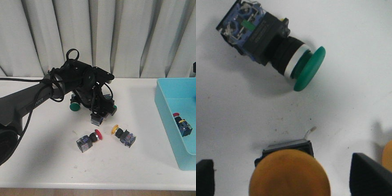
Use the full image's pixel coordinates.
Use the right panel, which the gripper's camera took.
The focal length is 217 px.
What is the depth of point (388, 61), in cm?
18.5
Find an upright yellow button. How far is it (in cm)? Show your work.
Location: (288, 182)
Opposite edges: (250, 181), (329, 181)
Size in pixels = 329 - 250 = 79 px
Actual size ~ 3.9 cm
Depth = focal length * actual size / size in pixels = 217 * 3.9 / 79 = 10.7 cm
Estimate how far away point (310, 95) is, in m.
0.19
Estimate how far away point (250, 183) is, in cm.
11.0
